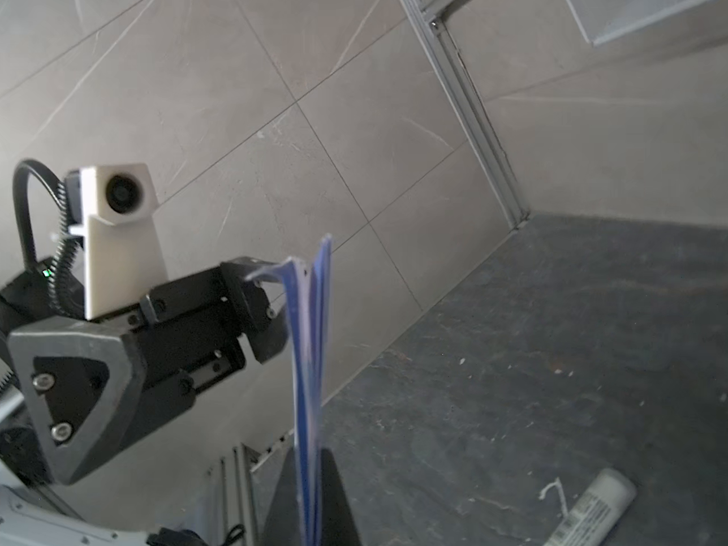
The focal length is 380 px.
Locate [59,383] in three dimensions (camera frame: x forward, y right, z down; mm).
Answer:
(142, -124, 42)

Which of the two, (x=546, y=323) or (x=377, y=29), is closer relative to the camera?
(x=546, y=323)

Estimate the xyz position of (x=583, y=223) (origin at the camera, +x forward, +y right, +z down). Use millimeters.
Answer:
(672, 350, -78)

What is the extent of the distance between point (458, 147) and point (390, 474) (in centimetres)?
58.6

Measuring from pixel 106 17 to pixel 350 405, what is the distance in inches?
27.45

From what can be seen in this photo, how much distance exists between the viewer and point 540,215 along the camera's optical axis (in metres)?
0.76

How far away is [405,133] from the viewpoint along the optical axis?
753mm

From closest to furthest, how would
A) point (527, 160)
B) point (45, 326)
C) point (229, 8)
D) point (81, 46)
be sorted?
point (45, 326) → point (81, 46) → point (229, 8) → point (527, 160)

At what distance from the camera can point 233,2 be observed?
1.937 feet

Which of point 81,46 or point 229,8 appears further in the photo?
point 229,8

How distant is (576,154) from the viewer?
2.201 ft

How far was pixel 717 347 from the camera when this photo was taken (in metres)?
0.42

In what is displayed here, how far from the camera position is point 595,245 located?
61.8 centimetres

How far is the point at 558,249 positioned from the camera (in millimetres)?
658

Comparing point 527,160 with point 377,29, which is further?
point 527,160

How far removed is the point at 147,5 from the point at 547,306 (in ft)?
2.43

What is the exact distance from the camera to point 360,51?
69.1cm

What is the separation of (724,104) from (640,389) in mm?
319

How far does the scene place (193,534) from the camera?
1.364 ft

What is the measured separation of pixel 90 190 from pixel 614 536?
0.45 metres

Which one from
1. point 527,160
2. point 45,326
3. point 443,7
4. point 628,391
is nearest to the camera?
point 45,326

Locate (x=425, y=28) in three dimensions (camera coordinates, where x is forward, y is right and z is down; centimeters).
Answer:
(70.6, 11.0, -42.9)

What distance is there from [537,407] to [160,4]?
29.70 inches
